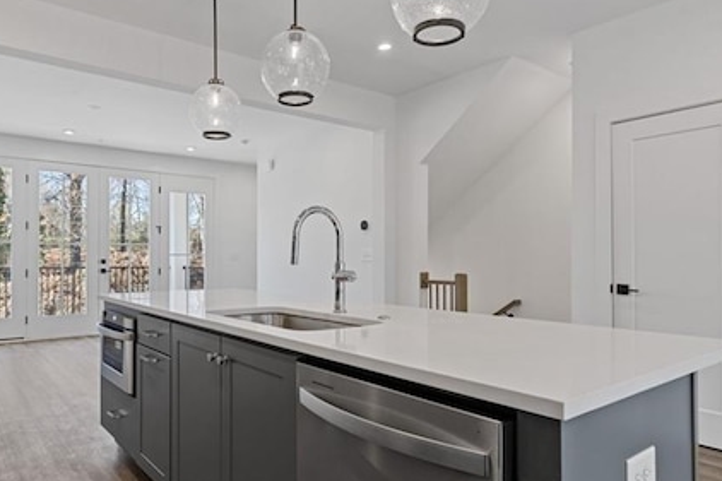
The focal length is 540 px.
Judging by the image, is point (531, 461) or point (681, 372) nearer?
point (531, 461)

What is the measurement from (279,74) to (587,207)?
8.26ft

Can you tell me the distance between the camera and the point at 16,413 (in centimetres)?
341

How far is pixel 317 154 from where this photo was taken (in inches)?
252

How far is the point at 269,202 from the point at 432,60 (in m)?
3.50

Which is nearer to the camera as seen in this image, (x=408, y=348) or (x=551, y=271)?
(x=408, y=348)

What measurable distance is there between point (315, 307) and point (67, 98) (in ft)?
13.2

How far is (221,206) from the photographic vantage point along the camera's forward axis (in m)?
8.34

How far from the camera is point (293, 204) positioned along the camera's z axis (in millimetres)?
6856

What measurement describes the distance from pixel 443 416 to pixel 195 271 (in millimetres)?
7482

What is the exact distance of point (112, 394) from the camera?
8.96 ft

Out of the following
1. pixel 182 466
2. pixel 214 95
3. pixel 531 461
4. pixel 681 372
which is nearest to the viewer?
pixel 531 461

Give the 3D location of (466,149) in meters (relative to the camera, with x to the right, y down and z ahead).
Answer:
(1.00, -0.88, 5.50)

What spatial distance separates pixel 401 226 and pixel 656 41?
251 cm

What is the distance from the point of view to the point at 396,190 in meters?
5.45

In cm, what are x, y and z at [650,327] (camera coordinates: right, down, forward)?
(180, 56, 362)

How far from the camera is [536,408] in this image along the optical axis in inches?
36.1

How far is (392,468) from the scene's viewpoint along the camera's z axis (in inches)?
45.2

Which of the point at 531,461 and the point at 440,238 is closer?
the point at 531,461

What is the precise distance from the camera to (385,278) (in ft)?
17.5

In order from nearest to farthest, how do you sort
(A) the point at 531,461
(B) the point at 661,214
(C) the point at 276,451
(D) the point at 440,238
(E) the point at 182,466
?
(A) the point at 531,461 < (C) the point at 276,451 < (E) the point at 182,466 < (B) the point at 661,214 < (D) the point at 440,238

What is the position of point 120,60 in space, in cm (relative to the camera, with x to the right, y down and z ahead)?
(-163, -122, 350)

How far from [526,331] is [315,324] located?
88 cm
